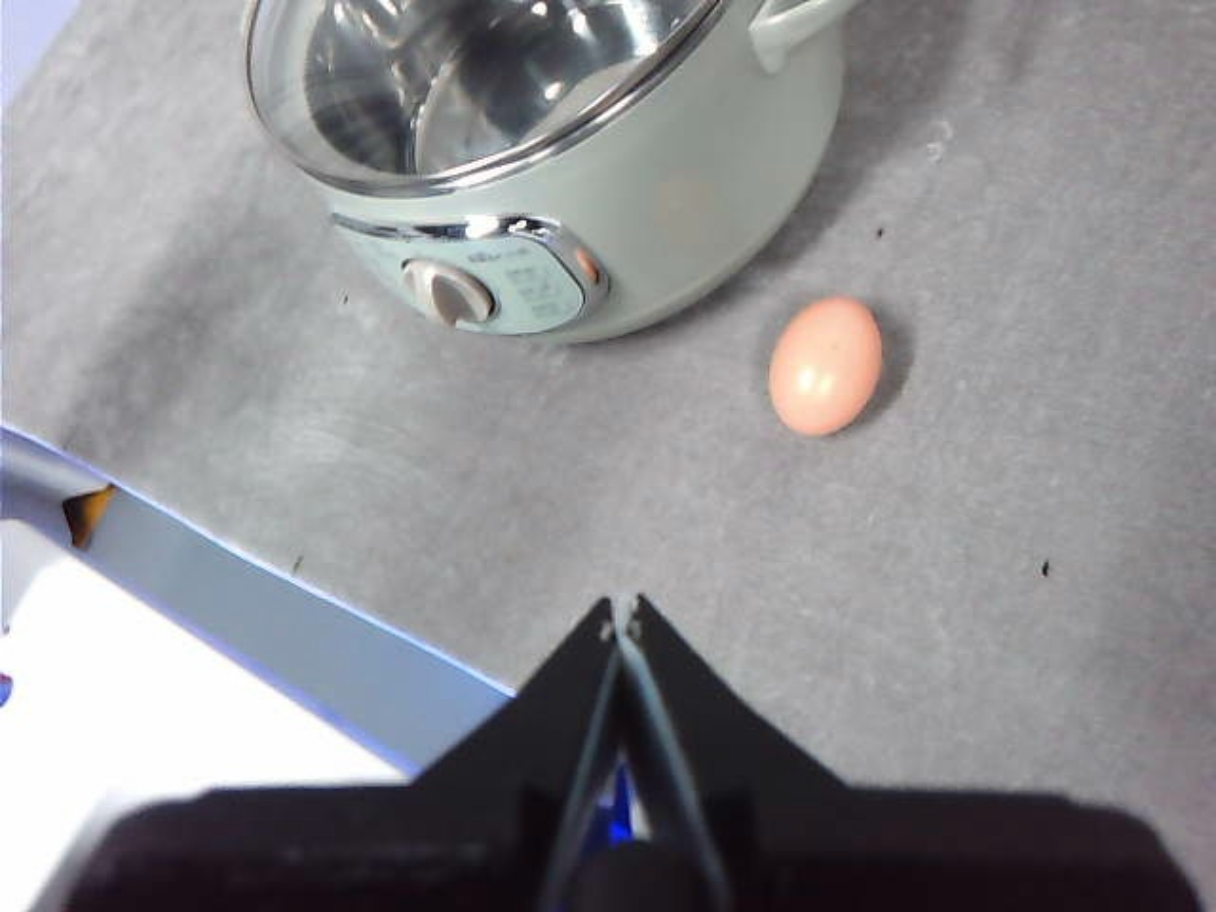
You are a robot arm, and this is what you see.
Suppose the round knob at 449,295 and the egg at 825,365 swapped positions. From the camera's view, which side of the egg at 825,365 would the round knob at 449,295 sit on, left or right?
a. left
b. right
b
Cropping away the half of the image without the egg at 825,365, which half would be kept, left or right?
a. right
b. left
a
